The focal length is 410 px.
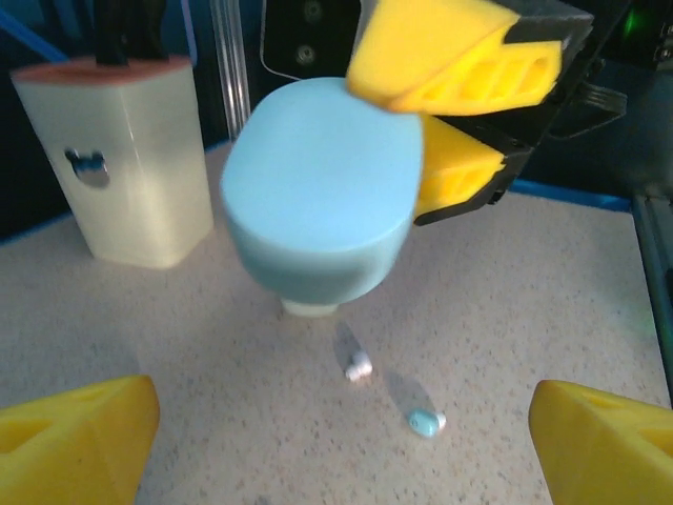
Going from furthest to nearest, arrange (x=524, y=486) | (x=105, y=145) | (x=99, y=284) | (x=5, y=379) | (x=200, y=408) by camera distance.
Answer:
(x=99, y=284)
(x=105, y=145)
(x=5, y=379)
(x=200, y=408)
(x=524, y=486)

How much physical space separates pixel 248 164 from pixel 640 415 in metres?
0.083

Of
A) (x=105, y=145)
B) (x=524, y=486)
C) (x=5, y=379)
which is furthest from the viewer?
(x=105, y=145)

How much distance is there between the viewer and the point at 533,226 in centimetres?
53.0

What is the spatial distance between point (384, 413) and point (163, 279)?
0.279 metres

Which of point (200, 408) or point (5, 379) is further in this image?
point (5, 379)

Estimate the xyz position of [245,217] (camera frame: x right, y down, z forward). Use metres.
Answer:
(-0.016, -0.006, 0.074)

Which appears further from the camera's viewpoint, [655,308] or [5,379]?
[655,308]

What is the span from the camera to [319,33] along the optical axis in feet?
0.564

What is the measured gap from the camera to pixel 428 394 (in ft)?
1.041

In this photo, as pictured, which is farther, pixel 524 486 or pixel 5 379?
pixel 5 379

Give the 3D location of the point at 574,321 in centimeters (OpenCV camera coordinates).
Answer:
(22.5, 6.6, 38.3)

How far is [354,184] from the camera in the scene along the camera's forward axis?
79 mm

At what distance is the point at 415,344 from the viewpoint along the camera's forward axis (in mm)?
361

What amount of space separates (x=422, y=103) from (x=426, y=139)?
0.148ft

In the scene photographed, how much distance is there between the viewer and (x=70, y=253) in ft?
1.606

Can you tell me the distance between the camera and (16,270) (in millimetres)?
459

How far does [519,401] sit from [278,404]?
185 millimetres

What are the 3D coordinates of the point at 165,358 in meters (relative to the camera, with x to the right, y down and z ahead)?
(-0.147, 0.092, 0.351)

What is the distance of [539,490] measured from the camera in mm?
256

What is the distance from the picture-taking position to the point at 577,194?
63.7cm

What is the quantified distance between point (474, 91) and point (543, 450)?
0.281 ft

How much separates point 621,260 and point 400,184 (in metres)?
0.496
